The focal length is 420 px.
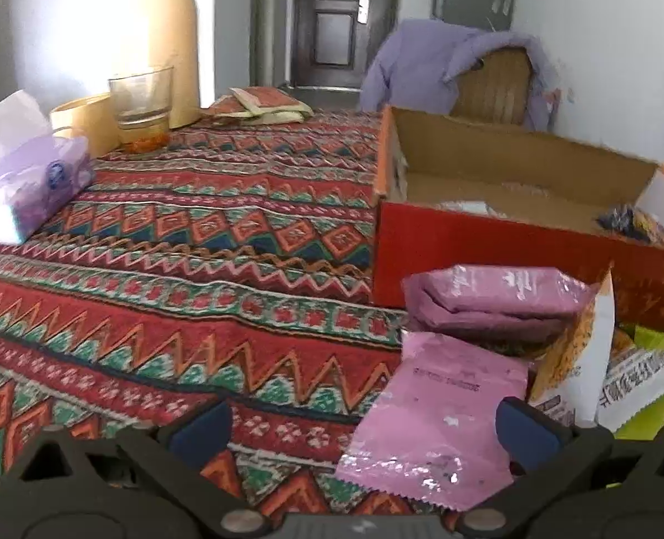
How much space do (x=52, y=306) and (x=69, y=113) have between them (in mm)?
329

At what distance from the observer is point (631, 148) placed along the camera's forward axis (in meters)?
1.163

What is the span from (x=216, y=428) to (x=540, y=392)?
4.96 inches

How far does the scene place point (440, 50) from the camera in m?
1.064

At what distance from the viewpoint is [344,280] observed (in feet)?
0.879

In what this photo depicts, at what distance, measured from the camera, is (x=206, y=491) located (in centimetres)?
6.5

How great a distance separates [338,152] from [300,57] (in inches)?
175.58

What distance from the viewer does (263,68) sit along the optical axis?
3.617 m

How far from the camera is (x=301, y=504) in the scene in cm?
14.5

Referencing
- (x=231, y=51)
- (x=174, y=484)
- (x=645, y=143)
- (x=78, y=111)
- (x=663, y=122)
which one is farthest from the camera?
(x=231, y=51)

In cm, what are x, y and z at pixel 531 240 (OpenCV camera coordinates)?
(10.4, -1.6, 20.0)

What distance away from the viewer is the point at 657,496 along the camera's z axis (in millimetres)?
47

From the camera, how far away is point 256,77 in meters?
3.515

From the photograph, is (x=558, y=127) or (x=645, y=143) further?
(x=558, y=127)

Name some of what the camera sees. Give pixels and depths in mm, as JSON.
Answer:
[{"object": "patterned counter", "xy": [175, 284], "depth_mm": 258}]

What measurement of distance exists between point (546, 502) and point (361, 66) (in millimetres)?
4831

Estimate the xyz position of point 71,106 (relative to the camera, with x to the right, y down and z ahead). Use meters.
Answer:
(-0.372, -0.236, 0.473)

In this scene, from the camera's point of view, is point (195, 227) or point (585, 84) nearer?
point (195, 227)
